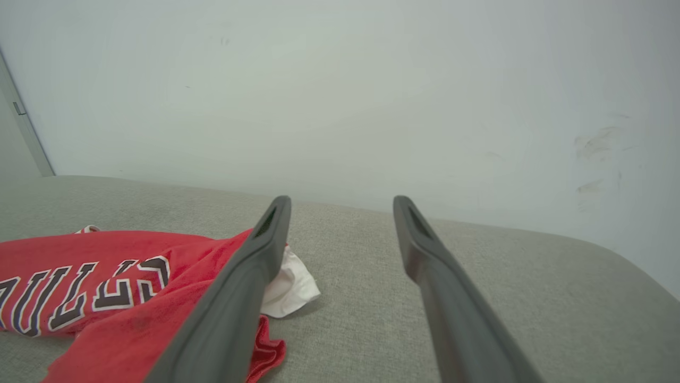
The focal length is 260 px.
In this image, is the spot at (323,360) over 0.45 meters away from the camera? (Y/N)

N

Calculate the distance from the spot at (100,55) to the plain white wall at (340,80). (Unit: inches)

22.0 inches

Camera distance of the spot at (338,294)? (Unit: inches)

9.9 inches

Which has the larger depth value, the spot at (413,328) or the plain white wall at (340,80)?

the plain white wall at (340,80)

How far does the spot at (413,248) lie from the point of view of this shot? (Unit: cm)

8.1 centimeters

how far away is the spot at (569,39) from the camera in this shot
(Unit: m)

0.416 meters

